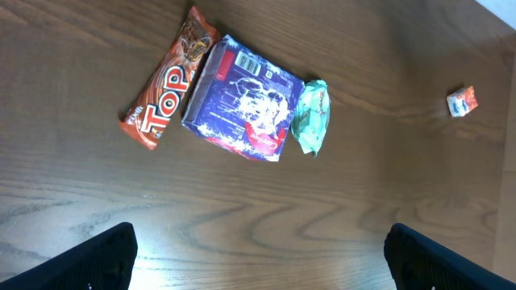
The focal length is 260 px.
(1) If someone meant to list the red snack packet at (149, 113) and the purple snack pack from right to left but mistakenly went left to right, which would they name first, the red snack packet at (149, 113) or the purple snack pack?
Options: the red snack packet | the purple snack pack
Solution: the red snack packet
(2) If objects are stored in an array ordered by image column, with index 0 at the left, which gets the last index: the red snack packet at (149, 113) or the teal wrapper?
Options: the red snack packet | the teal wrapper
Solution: the teal wrapper
